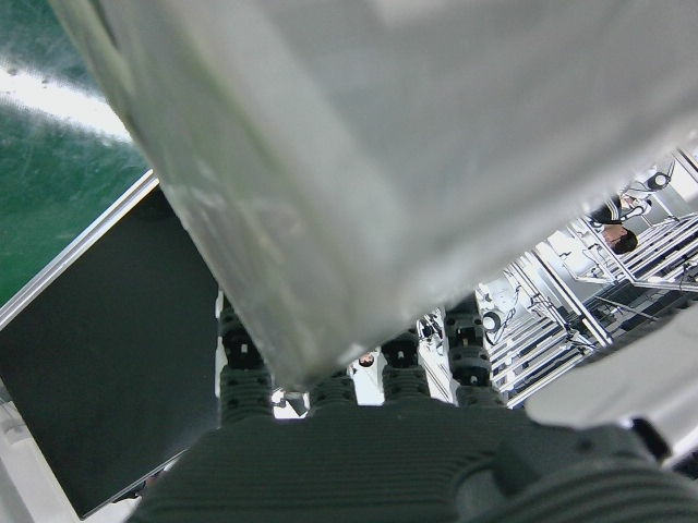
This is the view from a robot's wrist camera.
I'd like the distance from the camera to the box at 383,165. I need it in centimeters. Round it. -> approximately 11 cm
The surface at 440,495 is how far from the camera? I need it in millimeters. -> approximately 62 mm
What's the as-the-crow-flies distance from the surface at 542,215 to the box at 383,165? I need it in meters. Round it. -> approximately 0.04 m
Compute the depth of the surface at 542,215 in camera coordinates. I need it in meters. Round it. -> approximately 0.12 m
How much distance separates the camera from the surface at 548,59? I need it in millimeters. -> approximately 115 mm
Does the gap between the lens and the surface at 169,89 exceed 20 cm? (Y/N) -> N
